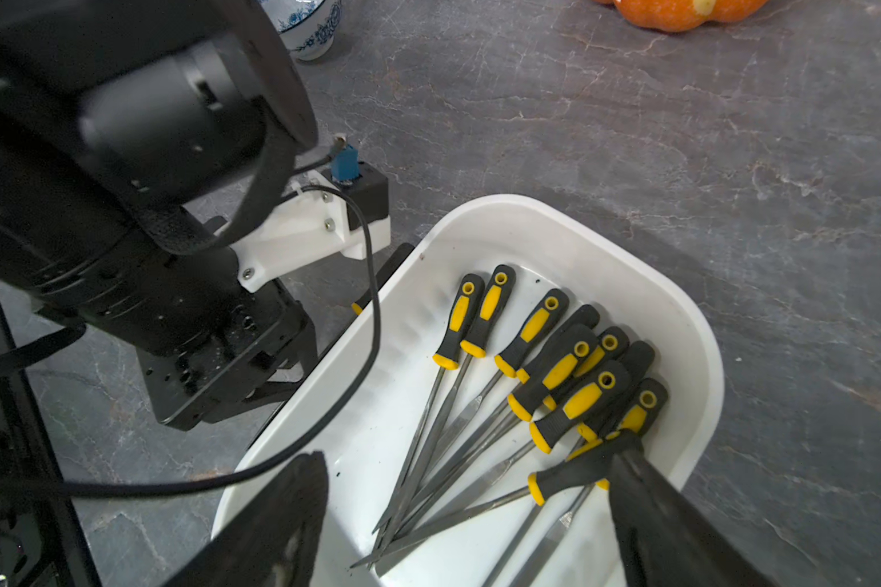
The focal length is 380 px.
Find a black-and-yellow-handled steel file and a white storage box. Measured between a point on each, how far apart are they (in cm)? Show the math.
Black-and-yellow-handled steel file: pixel (549, 310), depth: about 24.3 cm
White storage box: pixel (507, 229), depth: about 24.2 cm
Offset across the image: about 5.5 cm
Depth offset = 24.3 - 24.2 = 0.1 cm
Straight-line distance = sqrt(offset across the image^2 + depth offset^2) = sqrt(5.5^2 + 0.1^2) = 5.5 cm
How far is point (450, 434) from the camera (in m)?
0.238
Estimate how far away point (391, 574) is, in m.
0.219
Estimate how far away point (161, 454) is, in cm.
28.4
